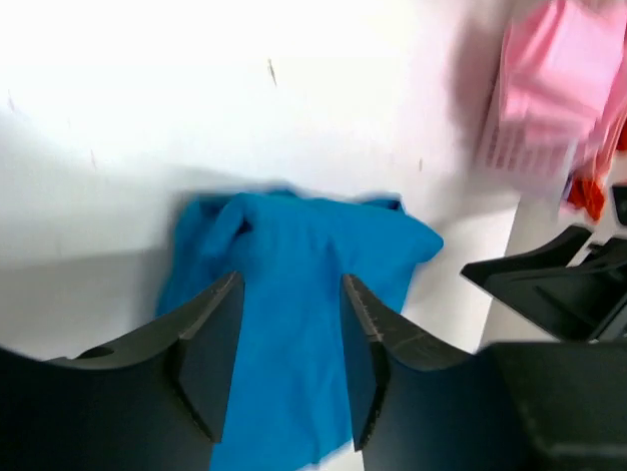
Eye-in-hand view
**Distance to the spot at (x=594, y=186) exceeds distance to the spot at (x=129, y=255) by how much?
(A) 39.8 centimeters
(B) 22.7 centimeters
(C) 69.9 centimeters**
(B) 22.7 centimeters

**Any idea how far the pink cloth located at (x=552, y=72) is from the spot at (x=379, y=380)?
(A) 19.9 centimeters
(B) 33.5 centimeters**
(B) 33.5 centimeters

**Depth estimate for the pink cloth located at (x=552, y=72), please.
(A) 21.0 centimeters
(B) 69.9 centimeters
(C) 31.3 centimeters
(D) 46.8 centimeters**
(C) 31.3 centimeters

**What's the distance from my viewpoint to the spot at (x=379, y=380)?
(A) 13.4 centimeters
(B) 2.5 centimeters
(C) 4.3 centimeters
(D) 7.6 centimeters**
(D) 7.6 centimeters

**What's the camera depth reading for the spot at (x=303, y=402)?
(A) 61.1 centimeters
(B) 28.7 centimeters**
(B) 28.7 centimeters

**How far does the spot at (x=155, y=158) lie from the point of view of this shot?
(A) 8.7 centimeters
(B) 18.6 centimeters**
(B) 18.6 centimeters

